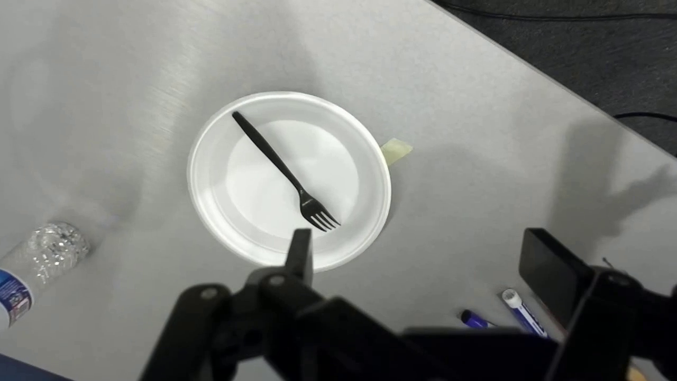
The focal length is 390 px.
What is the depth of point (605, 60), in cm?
105.2
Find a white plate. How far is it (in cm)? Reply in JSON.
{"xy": [243, 194], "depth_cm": 45.5}
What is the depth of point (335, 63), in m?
0.386
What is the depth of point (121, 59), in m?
0.399
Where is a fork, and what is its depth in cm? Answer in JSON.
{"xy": [313, 210], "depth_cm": 44.7}
